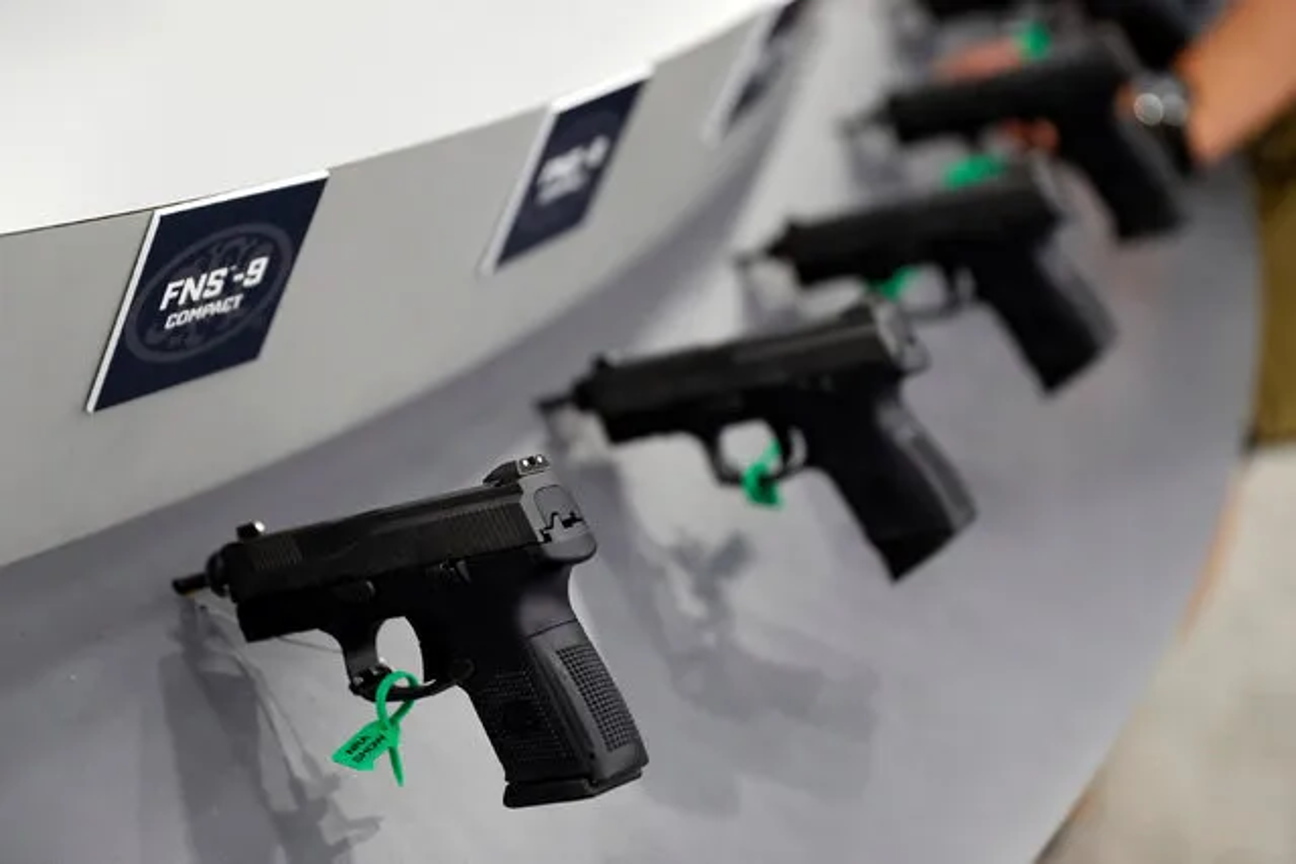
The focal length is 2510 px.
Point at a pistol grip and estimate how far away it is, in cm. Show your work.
Location: (548, 702)
Opposite edges: (491, 574), (591, 796)
Apparent size = sqrt((591 - 491)**2 + (796 - 574)**2) = 243 px
Actual size ~ 9.3 cm
Depth = focal length * actual size / apparent size = 2510 * 9.3 / 243 = 96.1 cm
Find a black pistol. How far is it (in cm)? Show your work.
Location: (457, 619)
Opposite edges: (246, 526), (643, 749)
Apparent size = sqrt((643 - 246)**2 + (749 - 526)**2) = 455 px
Actual size ~ 17.5 cm
Depth = focal length * actual size / apparent size = 2510 * 17.5 / 455 = 96.5 cm
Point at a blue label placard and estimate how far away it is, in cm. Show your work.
Location: (205, 289)
Opposite edges: (92, 412), (317, 173)
Apparent size = sqrt((317 - 92)**2 + (412 - 173)**2) = 328 px
Actual size ~ 13.2 cm
Depth = focal length * actual size / apparent size = 2510 * 13.2 / 328 = 101.0 cm
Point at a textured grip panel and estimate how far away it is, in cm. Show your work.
Location: (601, 694)
Opposite edges: (572, 645), (627, 743)
Apparent size = sqrt((627 - 572)**2 + (743 - 645)**2) = 112 px
Actual size ~ 4.3 cm
Depth = focal length * actual size / apparent size = 2510 * 4.3 / 112 = 96.4 cm
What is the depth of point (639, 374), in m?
1.243
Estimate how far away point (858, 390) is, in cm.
122.2
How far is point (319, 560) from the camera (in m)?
0.986
